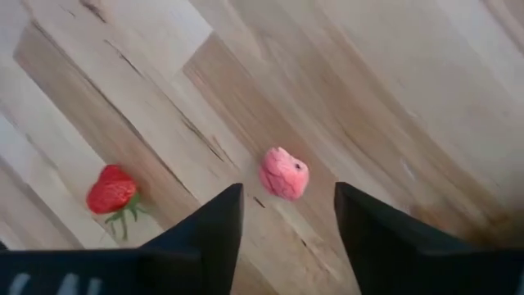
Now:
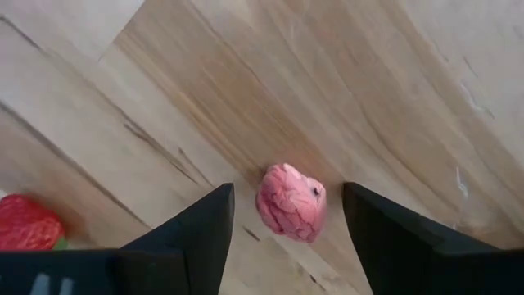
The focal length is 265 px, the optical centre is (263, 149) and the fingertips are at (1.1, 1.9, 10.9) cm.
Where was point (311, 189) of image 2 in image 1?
[294, 163]
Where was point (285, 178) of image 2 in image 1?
[276, 154]
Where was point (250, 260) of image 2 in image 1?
[258, 225]
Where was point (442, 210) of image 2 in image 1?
[397, 191]
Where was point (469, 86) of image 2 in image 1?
[402, 98]
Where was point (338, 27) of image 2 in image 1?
[314, 60]
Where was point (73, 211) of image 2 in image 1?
[143, 178]
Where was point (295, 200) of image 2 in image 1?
[280, 167]
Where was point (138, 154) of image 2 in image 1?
[188, 141]
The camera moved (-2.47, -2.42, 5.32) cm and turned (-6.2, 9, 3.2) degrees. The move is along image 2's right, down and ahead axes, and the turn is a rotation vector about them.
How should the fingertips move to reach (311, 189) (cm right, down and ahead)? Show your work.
Same point in image 1: (294, 163)
Lens distortion: small
Without the rotation = (294, 163) rotated by (6.2, -9, -3.2) degrees = (252, 134)
Disparity in x = 252 − 311 = -59 px
Pixels from centre = 252 − 263 = -11 px
Depth = (focal length × move right − pixels from centre × move ahead) ÷ disparity = (265 × (-2.47) − (-11) × 5.32) ÷ (-59) = (-654.55 − (-58.52)) ÷ (-59) = -596.03 ÷ (-59) = 10.1 cm
Right of the camera = (x − centre x) × depth ÷ focal length = (311 − 263) × 10.1 ÷ 265 = 1.8 cm
Down from the camera = (y − centre y) × depth ÷ focal length = (189 − 149) × 10.1 ÷ 265 = 1.5 cm
Offset = (right, down, depth) − fingertips = (1.8, 1.5, 10.1) − (1.1, 1.9, 10.9) = (0.7, -0.4, -0.8) cm
Would closing now pinch that exact spot? yes
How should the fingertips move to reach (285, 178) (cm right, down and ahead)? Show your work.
Same point in image 1: (276, 154)
Lens distortion: small
Without the rotation = (276, 154) rotated by (6.2, -9, -3.2) degrees = (234, 126)
Disparity in y = 126 − 178 = -52 px
Pixels from centre = 126 − 149 = -23 px
Depth = (focal length × move down − pixels from centre × move ahead) ÷ disparity = (265 × (-2.42) − (-23) × 5.32) ÷ (-52) = (-641.3 − (-122.36)) ÷ (-52) = -518.94 ÷ (-52) = 10.0 cm
Right of the camera = (x − centre x) × depth ÷ focal length = (285 − 263) × 10.0 ÷ 265 = 0.8 cm
Down from the camera = (y − centre y) × depth ÷ focal length = (178 − 149) × 10.0 ÷ 265 = 1.1 cm
Offset = (right, down, depth) − fingertips = (0.8, 1.1, 10.0) − (1.1, 1.9, 10.9) = (-0.3, -0.8, -0.9) cm
Would closing now pinch that exact spot? maybe
